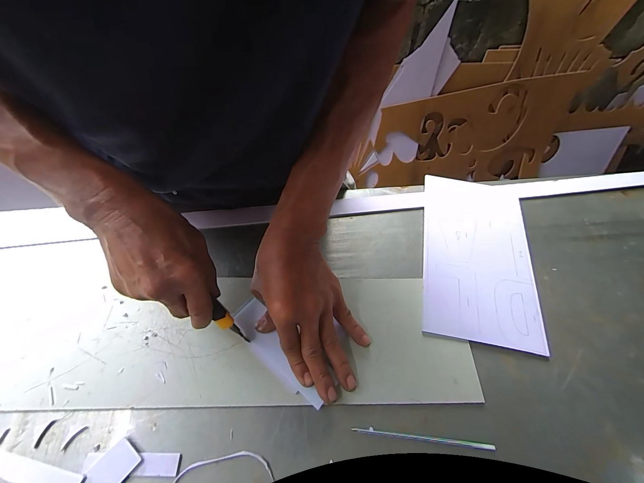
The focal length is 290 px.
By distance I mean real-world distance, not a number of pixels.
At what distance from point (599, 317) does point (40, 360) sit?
0.637 meters

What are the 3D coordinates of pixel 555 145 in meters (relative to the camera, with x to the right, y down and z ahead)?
(0.982, -0.402, 1.225)

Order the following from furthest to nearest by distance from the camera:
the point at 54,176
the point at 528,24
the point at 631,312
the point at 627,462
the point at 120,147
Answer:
1. the point at 528,24
2. the point at 631,312
3. the point at 627,462
4. the point at 120,147
5. the point at 54,176

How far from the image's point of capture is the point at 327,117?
263 mm

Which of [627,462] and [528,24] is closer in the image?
[627,462]

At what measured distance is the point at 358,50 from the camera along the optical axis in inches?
9.64

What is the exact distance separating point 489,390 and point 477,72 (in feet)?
3.409

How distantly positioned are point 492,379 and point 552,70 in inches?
44.93

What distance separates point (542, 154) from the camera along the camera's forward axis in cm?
124.8

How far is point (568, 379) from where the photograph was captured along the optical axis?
32.0cm

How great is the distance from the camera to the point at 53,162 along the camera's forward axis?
224 mm

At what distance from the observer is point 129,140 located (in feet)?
0.780

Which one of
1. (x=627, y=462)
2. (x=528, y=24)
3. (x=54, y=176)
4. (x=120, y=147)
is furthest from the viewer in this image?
(x=528, y=24)

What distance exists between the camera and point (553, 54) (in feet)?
3.081

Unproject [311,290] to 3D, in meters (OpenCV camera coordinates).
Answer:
(-0.010, 0.047, 0.278)

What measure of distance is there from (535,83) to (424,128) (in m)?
0.386

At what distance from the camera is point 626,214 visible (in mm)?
440

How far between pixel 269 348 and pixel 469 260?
0.274 meters

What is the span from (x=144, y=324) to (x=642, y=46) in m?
1.578

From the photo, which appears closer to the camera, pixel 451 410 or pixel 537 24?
pixel 451 410

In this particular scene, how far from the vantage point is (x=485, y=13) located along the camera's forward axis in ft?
2.777

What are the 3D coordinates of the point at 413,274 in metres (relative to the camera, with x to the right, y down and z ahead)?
(0.116, 0.042, 0.372)

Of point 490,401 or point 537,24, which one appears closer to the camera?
point 490,401
